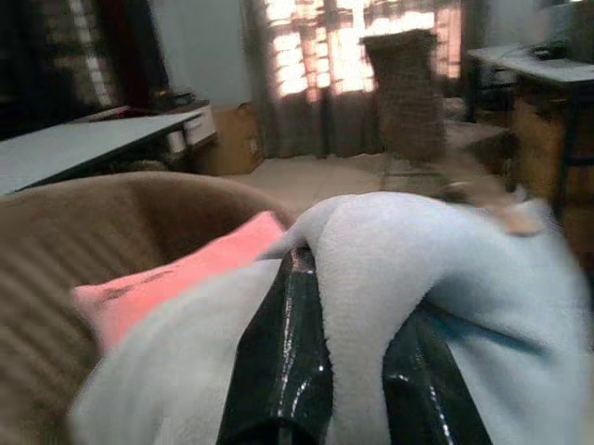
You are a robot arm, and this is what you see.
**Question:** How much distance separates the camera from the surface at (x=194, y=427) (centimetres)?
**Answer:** 8.3

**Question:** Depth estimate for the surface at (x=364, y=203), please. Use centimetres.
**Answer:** 8.0

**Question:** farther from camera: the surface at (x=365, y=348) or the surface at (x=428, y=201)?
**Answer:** surface at (x=428, y=201)

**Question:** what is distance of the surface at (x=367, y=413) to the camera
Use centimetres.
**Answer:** 5.9

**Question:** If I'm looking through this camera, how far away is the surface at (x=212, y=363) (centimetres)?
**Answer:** 9.4

